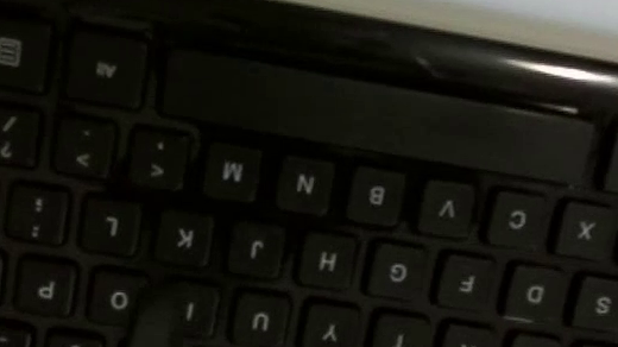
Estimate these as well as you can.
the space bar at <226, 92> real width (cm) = 1.7
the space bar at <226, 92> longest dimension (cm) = 11.0
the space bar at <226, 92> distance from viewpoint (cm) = 21.7
